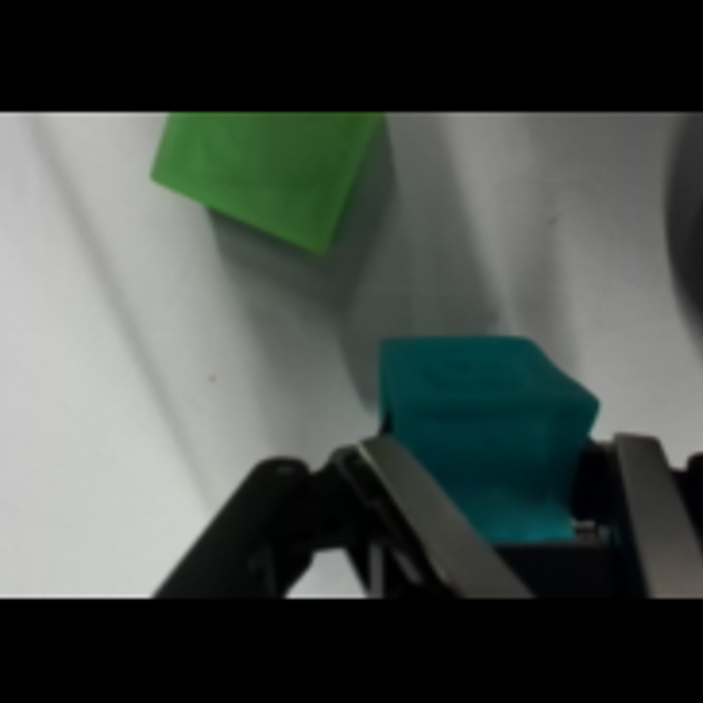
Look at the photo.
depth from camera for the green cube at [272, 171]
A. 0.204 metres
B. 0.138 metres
B. 0.138 metres
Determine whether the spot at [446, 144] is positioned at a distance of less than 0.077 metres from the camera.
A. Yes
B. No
B. No
